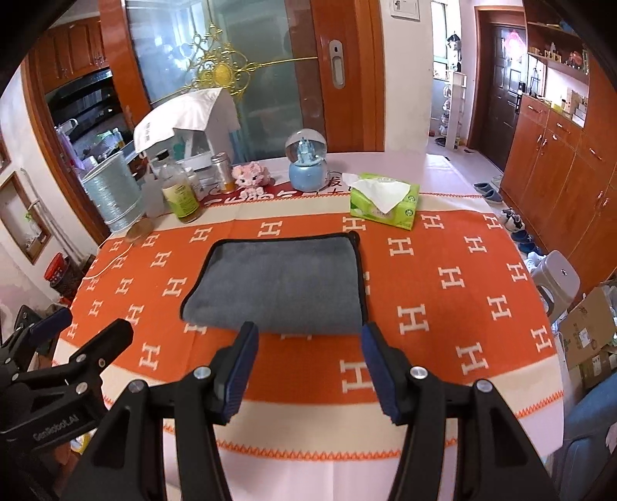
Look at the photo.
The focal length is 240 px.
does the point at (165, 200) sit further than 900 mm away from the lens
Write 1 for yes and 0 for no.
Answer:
0
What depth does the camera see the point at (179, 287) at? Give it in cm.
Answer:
About 41.9 cm from the camera.
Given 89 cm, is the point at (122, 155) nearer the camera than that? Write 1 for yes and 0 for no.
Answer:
1
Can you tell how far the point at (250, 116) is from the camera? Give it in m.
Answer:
That's 0.671 m.
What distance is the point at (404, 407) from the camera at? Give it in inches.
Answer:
2.6 in from the camera.
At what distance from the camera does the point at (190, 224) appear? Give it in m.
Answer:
Its depth is about 0.548 m.
